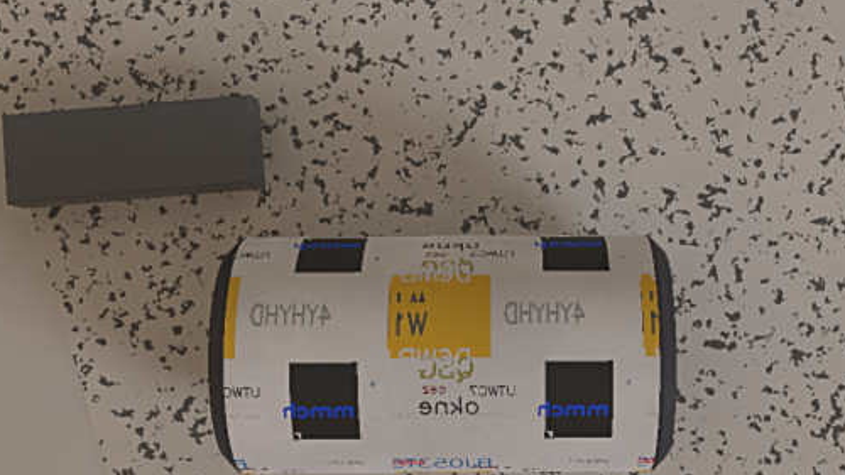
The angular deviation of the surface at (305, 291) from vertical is 59°.
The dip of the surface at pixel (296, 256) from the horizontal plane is 55°.
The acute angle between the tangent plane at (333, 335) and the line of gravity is 80°.
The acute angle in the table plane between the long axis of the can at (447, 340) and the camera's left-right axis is 0°.
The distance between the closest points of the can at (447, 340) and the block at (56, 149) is 0.021 m.
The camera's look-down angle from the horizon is 85°.
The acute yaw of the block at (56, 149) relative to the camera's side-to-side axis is 5°.
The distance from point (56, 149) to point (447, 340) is 0.141 m.
